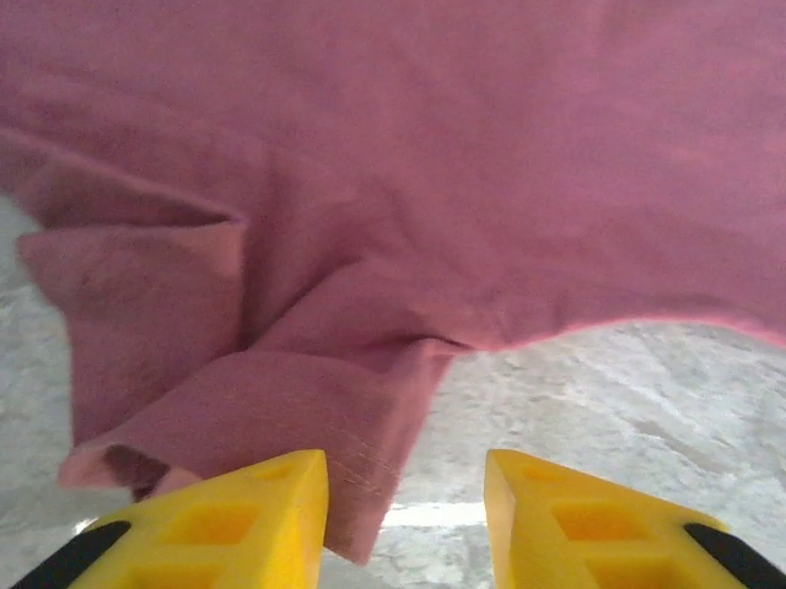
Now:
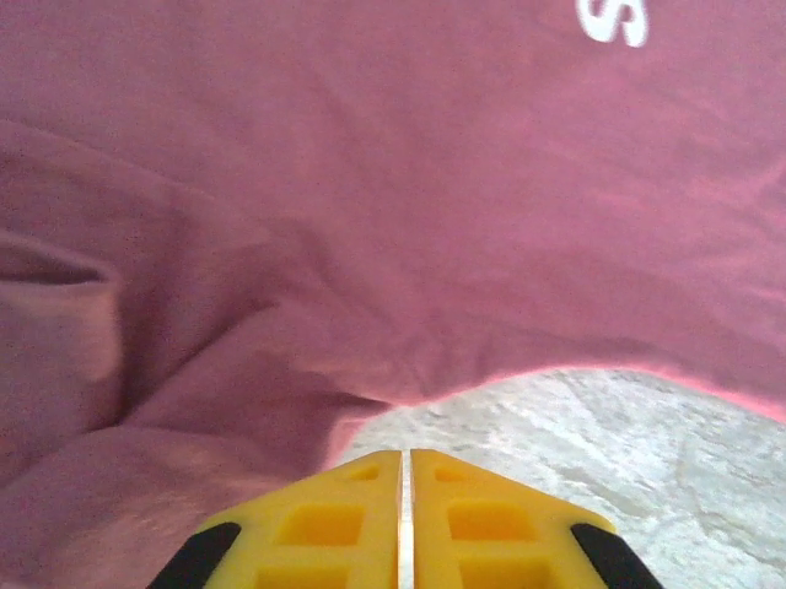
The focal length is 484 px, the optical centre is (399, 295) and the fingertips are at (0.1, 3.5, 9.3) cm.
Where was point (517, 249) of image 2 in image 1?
[590, 206]
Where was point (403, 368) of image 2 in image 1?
[485, 315]
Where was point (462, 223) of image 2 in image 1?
[535, 181]
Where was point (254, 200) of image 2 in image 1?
[342, 161]
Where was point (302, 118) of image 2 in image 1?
[383, 83]
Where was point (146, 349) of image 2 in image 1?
[254, 293]
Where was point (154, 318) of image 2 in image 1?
[261, 266]
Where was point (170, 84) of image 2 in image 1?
[264, 57]
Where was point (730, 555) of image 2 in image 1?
out of view
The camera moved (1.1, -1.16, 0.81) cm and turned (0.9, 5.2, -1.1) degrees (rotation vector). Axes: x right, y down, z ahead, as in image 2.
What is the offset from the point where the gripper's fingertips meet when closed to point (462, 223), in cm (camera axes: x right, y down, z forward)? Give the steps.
Same point in image 1: (535, 181)
Lens distortion: small
Corrected for the turn = (535, 181) rotated by (-0.9, -5.2, 1.1) degrees = (490, 193)
Parallax in y = 193 − 223 = -30 px
Pixels from centre = 193 − 295 = -102 px
Depth = (focal length × move down − pixels from centre × move ahead) ÷ parallax = (484 × (-1.16) − (-102) × 0.81) ÷ (-30) = (-561.44 − (-82.62)) ÷ (-30) = -478.82 ÷ (-30) = 16.0 cm
Right of the camera = (x − centre x) × depth ÷ focal length = (462 − 399) × 16.0 ÷ 484 = 2.1 cm
Down from the camera = (y − centre y) × depth ÷ focal length = (223 − 295) × 16.0 ÷ 484 = -2.4 cm
From the fingertips = (right, down, depth) − fingertips = (2.1, -2.4, 16.0) − (0.1, 3.5, 9.3) = (2.0, -5.9, 6.7) cm
Between the fingers? no
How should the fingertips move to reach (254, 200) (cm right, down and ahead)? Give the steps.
Same point in image 1: (342, 161)
Lens distortion: small
Corrected for the turn = (342, 161) rotated by (-0.9, -5.2, 1.1) degrees = (300, 166)
Parallax in x = 300 − 254 = 46 px
Pixels from centre = 300 − 399 = -99 px
Depth = (focal length × move right − pixels from centre × move ahead) ÷ parallax = (484 × 1.1 − (-99) × 0.81) ÷ 46 = (532.4 − (-80.19)) ÷ 46 = 612.59 ÷ 46 = 13.3 cm
Right of the camera = (x − centre x) × depth ÷ focal length = (254 − 399) × 13.3 ÷ 484 = -4.0 cm
Down from the camera = (y − centre y) × depth ÷ focal length = (200 − 295) × 13.3 ÷ 484 = -2.6 cm
From the fingertips = (right, down, depth) − fingertips = (-4.0, -2.6, 13.3) − (0.1, 3.5, 9.3) = (-4.1, -6.1, 4.0) cm
Between the fingers? no
